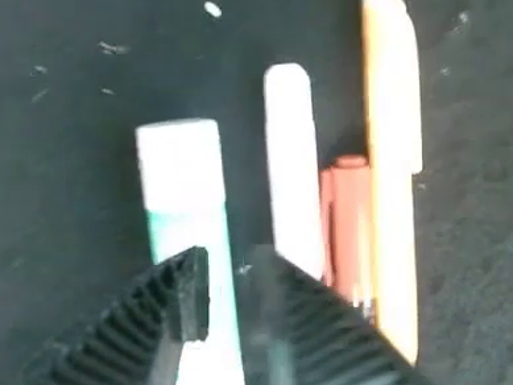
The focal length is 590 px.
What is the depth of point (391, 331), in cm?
18.3
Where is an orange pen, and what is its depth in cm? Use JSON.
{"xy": [391, 128], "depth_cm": 17.2}
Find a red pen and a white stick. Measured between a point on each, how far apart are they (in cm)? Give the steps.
Red pen: at (347, 207), depth ~ 17.3 cm
White stick: at (292, 156), depth ~ 17.1 cm
Gap in the image plane ~ 2.2 cm
Depth gap = 17.3 - 17.1 = 0.2 cm
Straight-line distance = sqrt(gap in the image plane**2 + depth gap**2) = sqrt(2.2**2 + 0.2**2) = 2.2 cm
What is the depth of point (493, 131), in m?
0.186
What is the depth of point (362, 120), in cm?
18.0
